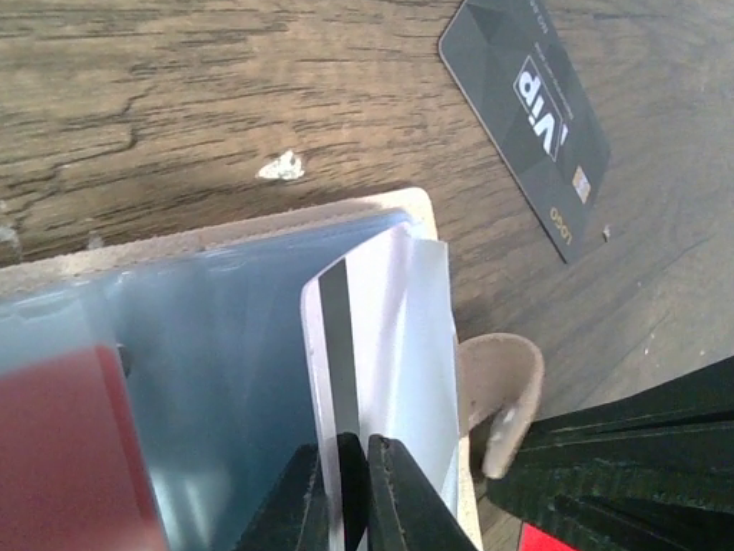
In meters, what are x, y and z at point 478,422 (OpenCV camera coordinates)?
(0.028, 0.037, 0.143)

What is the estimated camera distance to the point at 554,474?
0.423 ft

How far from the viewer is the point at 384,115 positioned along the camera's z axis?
0.124m

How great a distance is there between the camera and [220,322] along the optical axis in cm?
8.9

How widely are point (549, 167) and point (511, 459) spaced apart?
0.089m

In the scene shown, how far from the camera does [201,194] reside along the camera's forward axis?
0.306 ft

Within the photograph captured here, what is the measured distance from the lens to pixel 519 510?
0.139 m

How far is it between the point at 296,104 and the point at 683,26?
241mm

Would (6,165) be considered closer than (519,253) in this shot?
Yes

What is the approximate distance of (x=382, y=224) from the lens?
0.122 metres

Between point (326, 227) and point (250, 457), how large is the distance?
0.149ft

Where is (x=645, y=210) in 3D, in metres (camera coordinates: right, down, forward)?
(0.113, -0.026, 0.230)

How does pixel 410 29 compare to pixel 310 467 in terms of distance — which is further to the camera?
pixel 410 29

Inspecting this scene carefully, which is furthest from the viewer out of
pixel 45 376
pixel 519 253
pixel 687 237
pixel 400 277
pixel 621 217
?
pixel 687 237

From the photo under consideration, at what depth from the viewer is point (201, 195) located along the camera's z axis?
0.093 meters

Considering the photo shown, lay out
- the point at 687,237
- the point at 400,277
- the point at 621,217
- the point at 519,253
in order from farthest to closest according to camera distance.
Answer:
1. the point at 687,237
2. the point at 621,217
3. the point at 519,253
4. the point at 400,277

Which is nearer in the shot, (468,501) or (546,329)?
(468,501)

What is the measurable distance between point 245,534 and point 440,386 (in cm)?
6.8

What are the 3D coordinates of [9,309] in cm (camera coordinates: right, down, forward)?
(-4.5, 0.4, 6.8)

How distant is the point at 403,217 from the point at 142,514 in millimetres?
79

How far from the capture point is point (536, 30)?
0.556ft

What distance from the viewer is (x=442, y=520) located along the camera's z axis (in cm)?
6.6

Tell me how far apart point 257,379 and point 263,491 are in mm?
18
